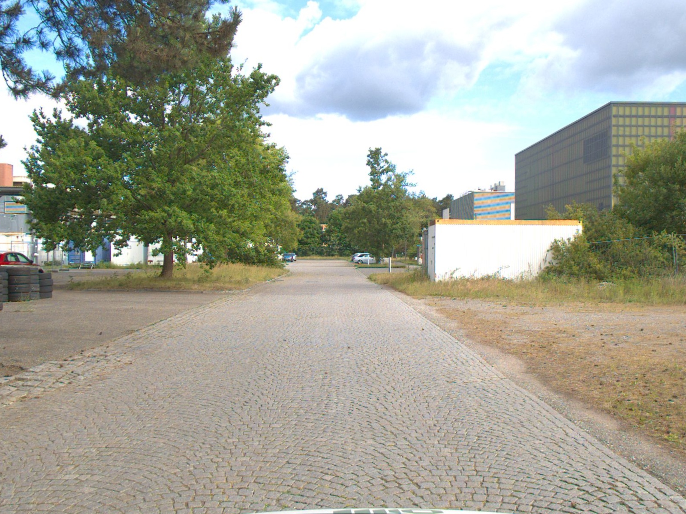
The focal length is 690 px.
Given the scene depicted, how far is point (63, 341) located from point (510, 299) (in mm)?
14092

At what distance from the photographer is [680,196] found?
2796cm

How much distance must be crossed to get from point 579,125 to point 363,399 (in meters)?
45.4

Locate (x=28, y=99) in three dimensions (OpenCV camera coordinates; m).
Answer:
(-3.97, -1.90, 8.78)

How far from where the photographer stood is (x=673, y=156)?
96.4 ft

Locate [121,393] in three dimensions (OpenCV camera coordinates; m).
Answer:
(-2.46, 1.45, 7.74)

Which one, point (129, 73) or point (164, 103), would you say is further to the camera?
point (164, 103)

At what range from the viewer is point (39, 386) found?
7.93 metres

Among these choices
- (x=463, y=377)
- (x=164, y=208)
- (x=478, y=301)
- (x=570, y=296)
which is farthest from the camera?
(x=164, y=208)

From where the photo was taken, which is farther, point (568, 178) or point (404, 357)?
point (568, 178)

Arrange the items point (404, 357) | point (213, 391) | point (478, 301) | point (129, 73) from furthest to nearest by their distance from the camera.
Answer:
point (478, 301) > point (404, 357) > point (129, 73) > point (213, 391)

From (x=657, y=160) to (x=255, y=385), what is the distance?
27058 millimetres

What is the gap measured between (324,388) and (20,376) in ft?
12.4

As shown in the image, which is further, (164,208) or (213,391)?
(164,208)

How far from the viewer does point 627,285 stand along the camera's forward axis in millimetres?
24765

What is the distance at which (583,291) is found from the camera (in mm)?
24293

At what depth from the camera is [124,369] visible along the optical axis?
943cm

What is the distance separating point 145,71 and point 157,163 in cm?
1983

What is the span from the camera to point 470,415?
258 inches

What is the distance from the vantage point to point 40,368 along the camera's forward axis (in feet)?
29.4

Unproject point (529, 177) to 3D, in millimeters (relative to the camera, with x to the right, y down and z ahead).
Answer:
(16361, -6616, 60411)

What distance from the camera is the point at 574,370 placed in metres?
9.12

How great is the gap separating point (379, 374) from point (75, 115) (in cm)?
2473
